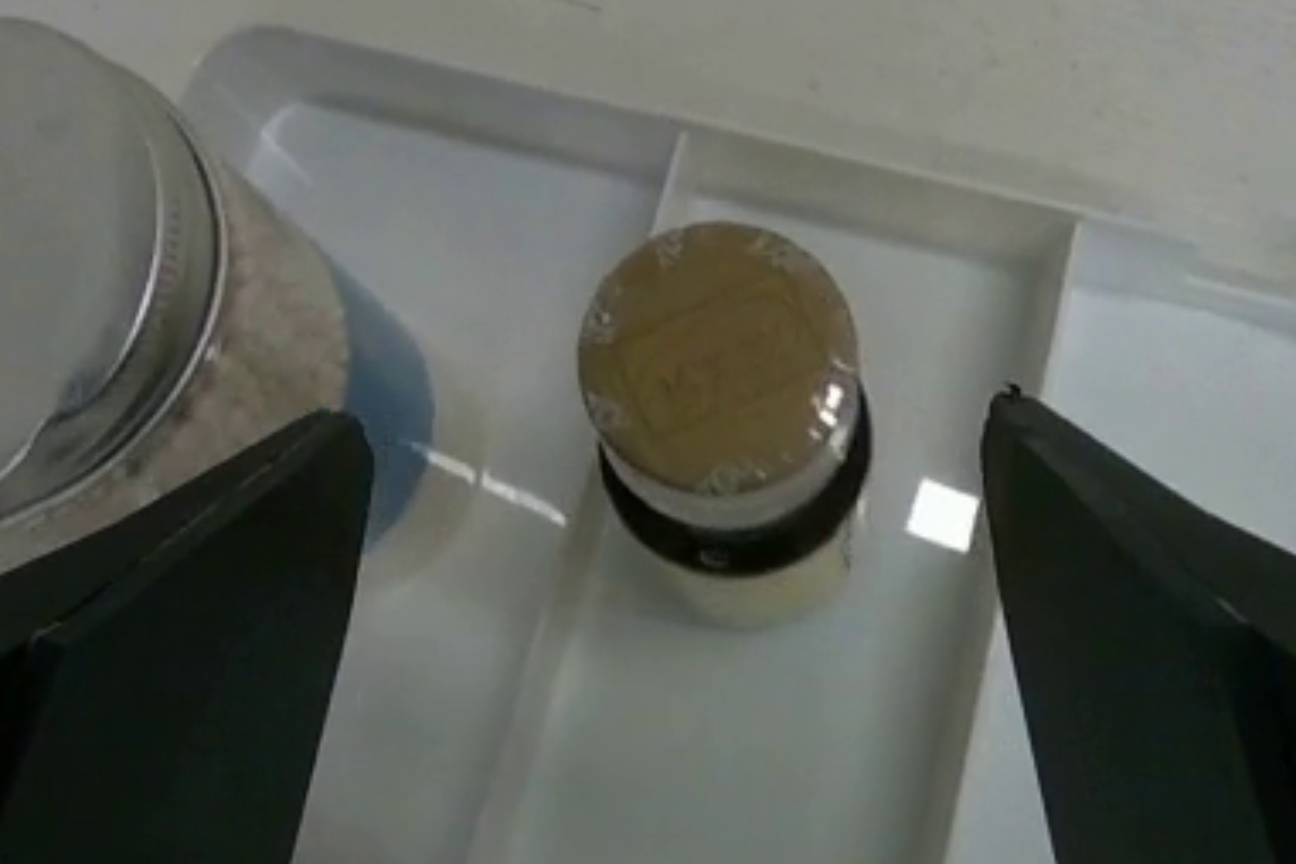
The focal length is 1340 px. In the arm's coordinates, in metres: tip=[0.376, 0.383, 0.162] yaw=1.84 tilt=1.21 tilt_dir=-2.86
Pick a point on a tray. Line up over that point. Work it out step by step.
Tray: at (617, 831)
Spot straight below the gripper: (672, 440)
Offset right in the image ≈ -0.022 m
Offset up in the image ≈ -0.050 m
Image right, in the arm's axes = (cos(yaw), sin(yaw)) = (cos(1.84), sin(1.84)) = (-0.266, 0.964)
Image up, in the arm's axes = (-sin(yaw), cos(yaw)) = (-0.964, -0.266)
Move = offset right * image right + offset up * image up = -0.022 * (-0.266, 0.964) + (-0.050) * (-0.964, -0.266) = (0.054, -0.008) m
Target = tip + move = (0.376, 0.383) + (0.054, -0.008) = (0.430, 0.375) m
Distance to move = sqrt(0.054^2 + (-0.008)^2) = 0.055 m
Lined up to begin with (within 0.02 m)? 0.055 >= 0.02, so no
